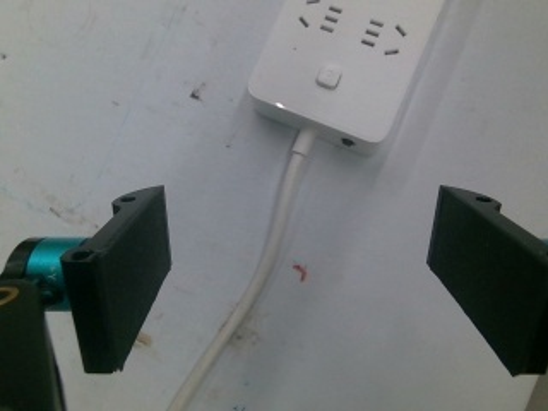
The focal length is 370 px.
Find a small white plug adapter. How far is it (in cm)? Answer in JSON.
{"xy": [334, 77], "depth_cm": 20.8}
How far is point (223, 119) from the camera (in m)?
0.246
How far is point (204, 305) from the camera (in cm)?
23.5
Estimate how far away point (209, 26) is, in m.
0.254
